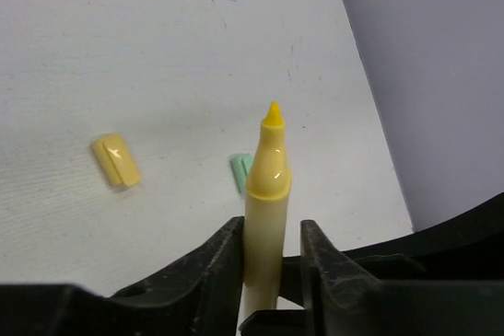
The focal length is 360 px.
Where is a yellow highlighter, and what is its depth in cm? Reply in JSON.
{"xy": [269, 178], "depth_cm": 11.2}
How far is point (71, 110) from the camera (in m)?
0.29
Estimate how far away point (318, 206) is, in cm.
46.5
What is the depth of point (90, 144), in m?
0.29
